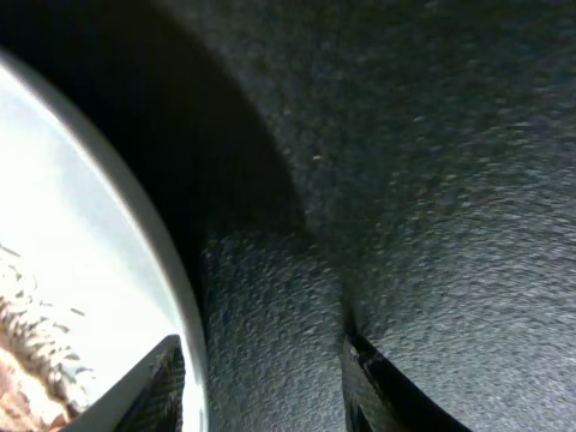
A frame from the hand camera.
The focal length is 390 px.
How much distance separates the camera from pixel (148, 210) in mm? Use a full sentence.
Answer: Along the camera's viewing axis, pixel (148, 210) is 89 mm out.
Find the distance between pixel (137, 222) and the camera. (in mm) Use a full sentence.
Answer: Pixel (137, 222) has a depth from the camera of 83 mm.
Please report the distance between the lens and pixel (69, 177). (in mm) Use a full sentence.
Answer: Pixel (69, 177) is at a depth of 91 mm.
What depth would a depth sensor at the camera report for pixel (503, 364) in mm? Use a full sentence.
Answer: The image puts pixel (503, 364) at a depth of 91 mm.
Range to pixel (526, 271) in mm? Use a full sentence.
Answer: As far as I can tell, pixel (526, 271) is 84 mm from the camera.
